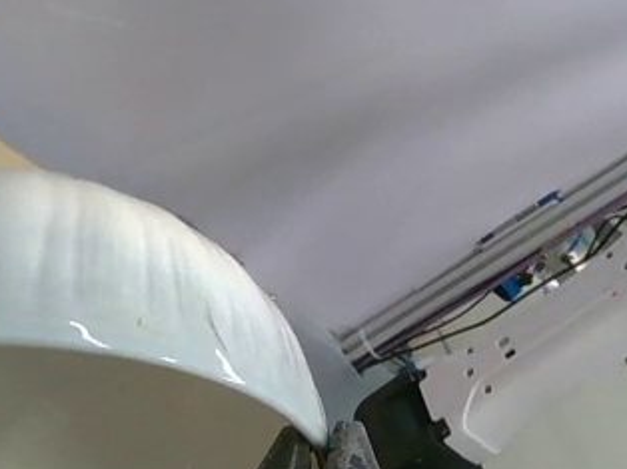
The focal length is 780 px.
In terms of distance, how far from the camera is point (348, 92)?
679 millimetres

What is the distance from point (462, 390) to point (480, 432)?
31 millimetres

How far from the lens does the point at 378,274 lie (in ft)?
2.862

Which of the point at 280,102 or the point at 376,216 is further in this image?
the point at 376,216

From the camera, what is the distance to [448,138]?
0.750 metres

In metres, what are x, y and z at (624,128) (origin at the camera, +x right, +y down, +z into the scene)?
(0.329, -0.112, 0.813)

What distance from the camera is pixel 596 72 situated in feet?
2.432

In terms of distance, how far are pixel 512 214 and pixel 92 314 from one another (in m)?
0.808

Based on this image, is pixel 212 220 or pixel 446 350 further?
pixel 446 350

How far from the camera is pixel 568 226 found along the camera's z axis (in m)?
0.858

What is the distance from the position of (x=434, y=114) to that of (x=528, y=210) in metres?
0.213

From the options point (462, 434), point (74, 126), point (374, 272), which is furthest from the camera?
point (374, 272)

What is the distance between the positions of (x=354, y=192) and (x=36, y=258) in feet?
2.196

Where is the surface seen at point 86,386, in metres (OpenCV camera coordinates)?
(-0.047, 0.032, 0.162)

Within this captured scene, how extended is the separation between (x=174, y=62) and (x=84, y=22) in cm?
7.2

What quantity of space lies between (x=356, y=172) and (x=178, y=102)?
190 millimetres

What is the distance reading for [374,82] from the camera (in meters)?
0.677

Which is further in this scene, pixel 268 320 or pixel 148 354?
pixel 268 320

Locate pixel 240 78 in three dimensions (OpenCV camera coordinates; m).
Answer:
(-0.057, -0.123, 0.640)

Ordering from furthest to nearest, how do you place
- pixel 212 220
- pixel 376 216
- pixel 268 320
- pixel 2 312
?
pixel 376 216
pixel 212 220
pixel 268 320
pixel 2 312

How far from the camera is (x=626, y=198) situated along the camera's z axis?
856 mm

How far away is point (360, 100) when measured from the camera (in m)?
0.687

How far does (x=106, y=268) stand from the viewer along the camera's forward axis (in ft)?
0.351
